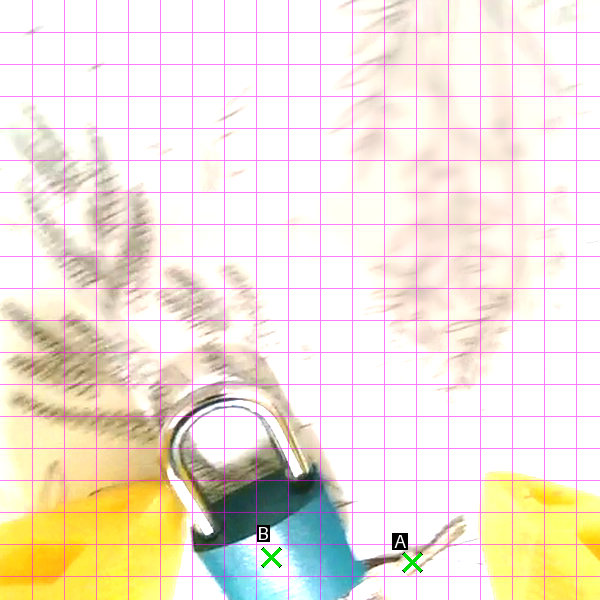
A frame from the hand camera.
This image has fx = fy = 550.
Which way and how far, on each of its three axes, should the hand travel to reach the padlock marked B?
Using the gripper's own axes, the move from the fingertips to the padlock marked B is 0.9 cm left, 0.8 cm down and 0.5 cm back.

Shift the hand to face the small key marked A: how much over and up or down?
In the wrist camera view, aligning the jaws with the small key marked A takes a move of 1.9 cm right and 3.1 cm down.

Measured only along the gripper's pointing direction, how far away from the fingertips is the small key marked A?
The forward distance from the fingertips along the approach axis to the small key marked A is 1.3 cm.

